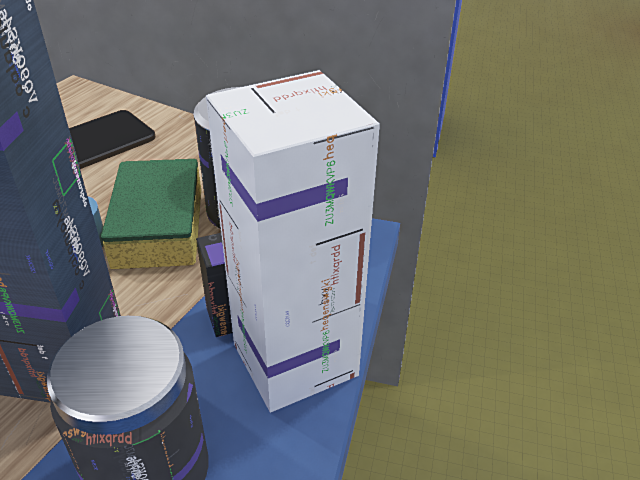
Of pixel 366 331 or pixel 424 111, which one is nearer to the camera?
pixel 366 331

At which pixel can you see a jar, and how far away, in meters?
(128, 403), 0.308 meters

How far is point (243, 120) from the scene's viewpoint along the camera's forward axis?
32.2cm

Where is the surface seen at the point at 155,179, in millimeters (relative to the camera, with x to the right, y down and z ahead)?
(-146, -54, 570)

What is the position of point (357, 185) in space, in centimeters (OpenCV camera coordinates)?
(2.0, -2.9, 34.1)

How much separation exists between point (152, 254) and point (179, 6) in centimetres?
46.4

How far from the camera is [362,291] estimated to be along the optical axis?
39.8cm

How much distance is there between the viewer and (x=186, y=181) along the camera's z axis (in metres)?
0.568

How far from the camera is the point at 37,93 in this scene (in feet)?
1.047

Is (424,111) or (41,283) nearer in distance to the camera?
(41,283)

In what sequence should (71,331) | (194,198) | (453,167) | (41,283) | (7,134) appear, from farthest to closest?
(453,167) → (194,198) → (71,331) → (41,283) → (7,134)

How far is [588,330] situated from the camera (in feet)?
4.492

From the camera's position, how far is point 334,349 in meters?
0.421

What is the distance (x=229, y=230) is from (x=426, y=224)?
1294 millimetres

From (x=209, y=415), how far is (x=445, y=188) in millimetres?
1413

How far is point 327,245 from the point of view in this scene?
358 mm

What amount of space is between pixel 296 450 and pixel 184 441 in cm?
9.2

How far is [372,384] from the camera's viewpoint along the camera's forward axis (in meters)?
1.256
